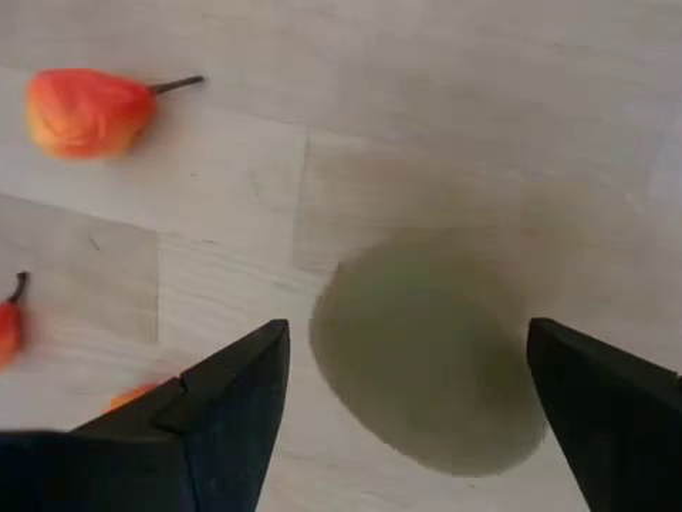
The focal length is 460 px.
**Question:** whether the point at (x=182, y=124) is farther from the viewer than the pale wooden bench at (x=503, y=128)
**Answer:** yes

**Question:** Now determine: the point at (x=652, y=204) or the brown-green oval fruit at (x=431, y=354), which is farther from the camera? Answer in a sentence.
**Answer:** As for the point at (x=652, y=204) and the brown-green oval fruit at (x=431, y=354), the farther away is the brown-green oval fruit at (x=431, y=354).

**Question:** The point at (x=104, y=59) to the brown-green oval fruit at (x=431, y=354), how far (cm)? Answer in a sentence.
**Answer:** The Euclidean distance from the point at (x=104, y=59) to the brown-green oval fruit at (x=431, y=354) measures 15 cm.

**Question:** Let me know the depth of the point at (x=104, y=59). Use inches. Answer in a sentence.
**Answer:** The z-distance from the camera to the point at (x=104, y=59) is 6 in.

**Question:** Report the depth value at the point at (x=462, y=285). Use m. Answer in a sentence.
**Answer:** The point at (x=462, y=285) is at a depth of 0.15 m.

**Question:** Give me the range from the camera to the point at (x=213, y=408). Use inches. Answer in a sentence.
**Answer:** Seen from the camera, the point at (x=213, y=408) lies at a depth of 3 in.

